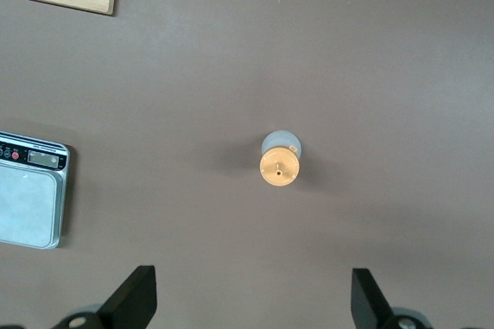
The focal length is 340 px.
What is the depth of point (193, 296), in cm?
65.4
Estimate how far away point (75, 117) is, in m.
0.603
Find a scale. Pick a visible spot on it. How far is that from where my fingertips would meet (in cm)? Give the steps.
Where the fingertips would meet: at (256, 275), depth: about 16.4 cm
Scale: at (33, 164), depth: about 59.4 cm
Ahead = object depth - fingertip depth = 59.4 - 16.4 = 43.0 cm
Right of the fingertips: about -43.0 cm
Down from the fingertips: about -4.0 cm
Total distance = sqrt(ahead^2 + right^2 + down^2) = sqrt(43.0^2 + (-43.0)^2 + (-4.0)^2) = 60.9 cm
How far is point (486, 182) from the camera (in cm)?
60.5
